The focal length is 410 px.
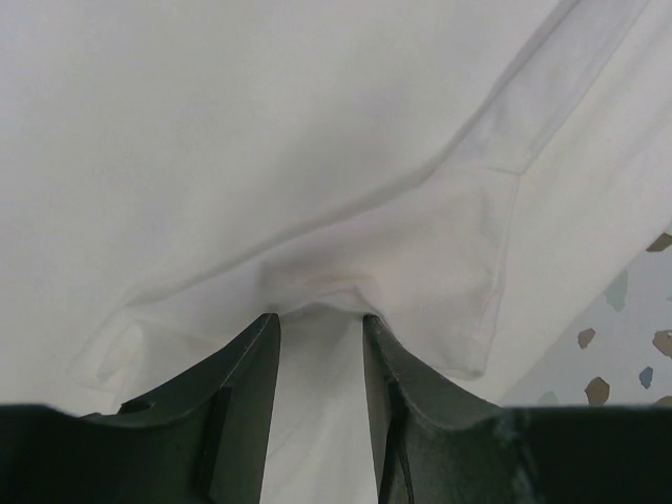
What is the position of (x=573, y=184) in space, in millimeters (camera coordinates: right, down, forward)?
(95, -29, 167)

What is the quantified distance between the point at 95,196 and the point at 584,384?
0.230 meters

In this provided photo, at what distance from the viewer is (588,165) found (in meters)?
0.165

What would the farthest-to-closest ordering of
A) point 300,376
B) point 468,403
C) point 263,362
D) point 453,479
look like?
point 300,376 > point 263,362 > point 468,403 > point 453,479

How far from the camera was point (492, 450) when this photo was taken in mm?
35

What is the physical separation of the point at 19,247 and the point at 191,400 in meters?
0.137

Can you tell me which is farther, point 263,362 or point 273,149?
point 273,149

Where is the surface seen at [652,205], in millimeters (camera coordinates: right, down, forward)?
(131, -21, 171)

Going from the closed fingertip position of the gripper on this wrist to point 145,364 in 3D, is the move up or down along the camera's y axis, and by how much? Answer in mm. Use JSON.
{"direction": "down", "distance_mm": 23}

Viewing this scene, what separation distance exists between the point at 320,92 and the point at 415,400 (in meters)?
0.119

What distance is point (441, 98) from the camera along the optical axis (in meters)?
0.155

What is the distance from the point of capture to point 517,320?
18.2 cm

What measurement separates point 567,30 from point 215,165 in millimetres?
142

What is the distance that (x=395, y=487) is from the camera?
0.067m

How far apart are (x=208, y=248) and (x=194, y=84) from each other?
62mm

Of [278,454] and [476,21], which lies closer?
[476,21]

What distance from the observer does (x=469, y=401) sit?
0.243 feet

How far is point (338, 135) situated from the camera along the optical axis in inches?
6.16

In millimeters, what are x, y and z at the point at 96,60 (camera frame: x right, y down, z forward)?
(-88, -70, 145)

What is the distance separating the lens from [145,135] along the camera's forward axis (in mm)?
153

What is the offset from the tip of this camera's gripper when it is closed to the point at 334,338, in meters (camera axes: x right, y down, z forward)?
(0.005, 0.011, 0.028)

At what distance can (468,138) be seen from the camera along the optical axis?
0.159 m

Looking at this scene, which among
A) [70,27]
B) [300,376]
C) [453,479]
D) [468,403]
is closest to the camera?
[453,479]

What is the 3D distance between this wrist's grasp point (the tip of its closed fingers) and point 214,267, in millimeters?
52

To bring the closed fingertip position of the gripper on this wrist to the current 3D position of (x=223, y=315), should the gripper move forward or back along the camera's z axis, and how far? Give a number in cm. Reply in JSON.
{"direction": "forward", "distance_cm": 2.4}

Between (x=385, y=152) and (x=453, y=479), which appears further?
(x=385, y=152)

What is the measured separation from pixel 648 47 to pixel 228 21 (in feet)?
0.516
